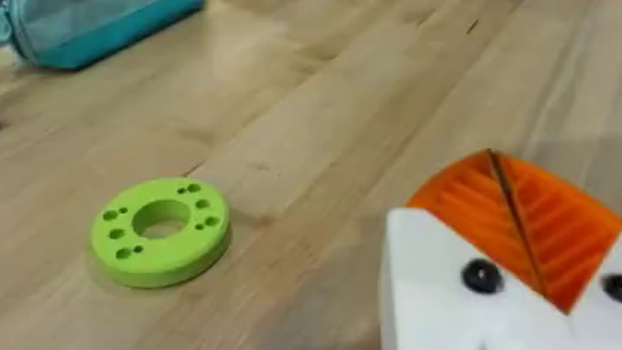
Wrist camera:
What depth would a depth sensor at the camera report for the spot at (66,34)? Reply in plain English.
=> Looking through the camera, the spot at (66,34) is about 56.0 centimetres away.
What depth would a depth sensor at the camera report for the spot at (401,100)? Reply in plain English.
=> Looking through the camera, the spot at (401,100) is about 52.4 centimetres away.
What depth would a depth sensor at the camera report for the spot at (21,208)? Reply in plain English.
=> Looking through the camera, the spot at (21,208) is about 42.0 centimetres away.
